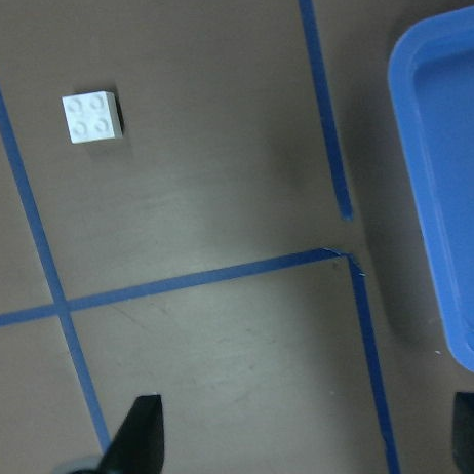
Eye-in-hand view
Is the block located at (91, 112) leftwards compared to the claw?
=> yes
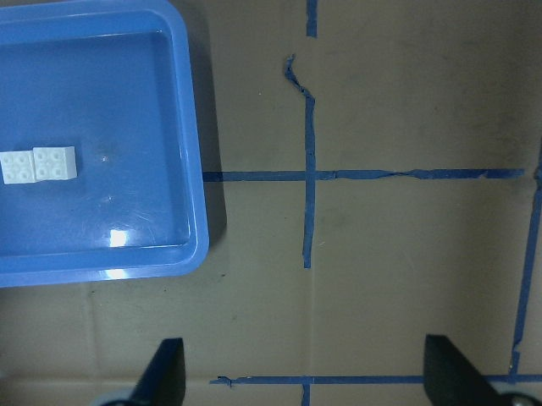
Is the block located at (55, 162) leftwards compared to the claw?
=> yes
